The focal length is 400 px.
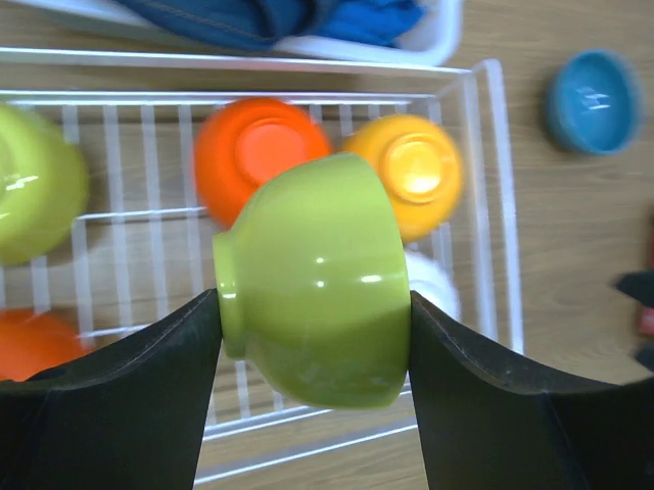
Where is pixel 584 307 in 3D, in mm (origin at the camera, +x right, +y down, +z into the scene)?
(305, 70, 476)

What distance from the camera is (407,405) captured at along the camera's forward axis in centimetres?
40.4

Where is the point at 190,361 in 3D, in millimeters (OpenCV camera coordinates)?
(-39, 31, 111)

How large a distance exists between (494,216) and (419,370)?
1.199 ft

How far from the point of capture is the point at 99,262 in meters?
0.33

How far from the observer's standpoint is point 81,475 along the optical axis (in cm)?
6.7

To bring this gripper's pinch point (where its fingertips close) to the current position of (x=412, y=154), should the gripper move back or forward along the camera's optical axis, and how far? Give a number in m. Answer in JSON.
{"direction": "forward", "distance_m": 0.143}

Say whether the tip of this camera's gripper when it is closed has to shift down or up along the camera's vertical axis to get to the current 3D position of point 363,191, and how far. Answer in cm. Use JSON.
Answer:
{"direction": "up", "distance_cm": 3.9}

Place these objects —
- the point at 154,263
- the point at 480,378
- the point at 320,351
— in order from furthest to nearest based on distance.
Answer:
the point at 154,263, the point at 320,351, the point at 480,378

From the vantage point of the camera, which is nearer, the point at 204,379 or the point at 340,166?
the point at 204,379

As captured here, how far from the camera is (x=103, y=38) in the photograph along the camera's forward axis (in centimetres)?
33.0

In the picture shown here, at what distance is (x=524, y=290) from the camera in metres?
0.45

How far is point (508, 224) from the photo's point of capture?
0.28 m

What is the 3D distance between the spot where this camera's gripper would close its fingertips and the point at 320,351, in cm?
2.5

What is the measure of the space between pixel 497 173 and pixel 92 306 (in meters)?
0.42

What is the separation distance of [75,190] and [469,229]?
363mm

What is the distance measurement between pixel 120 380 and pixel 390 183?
24.1cm

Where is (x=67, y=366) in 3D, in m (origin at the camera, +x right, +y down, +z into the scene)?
(-0.053, 0.024, 0.081)

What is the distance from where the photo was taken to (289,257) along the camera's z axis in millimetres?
130

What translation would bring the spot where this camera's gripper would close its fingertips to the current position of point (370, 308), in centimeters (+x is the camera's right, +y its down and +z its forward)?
(1.9, 0.0, -2.2)

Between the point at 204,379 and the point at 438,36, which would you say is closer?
the point at 204,379

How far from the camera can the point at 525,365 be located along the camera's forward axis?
7.8 cm

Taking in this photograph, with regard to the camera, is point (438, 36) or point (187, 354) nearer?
point (187, 354)

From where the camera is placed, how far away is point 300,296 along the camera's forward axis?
128 mm

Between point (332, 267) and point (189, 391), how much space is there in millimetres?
55

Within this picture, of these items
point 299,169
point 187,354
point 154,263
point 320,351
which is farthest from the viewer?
point 154,263

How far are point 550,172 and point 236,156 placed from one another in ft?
1.25
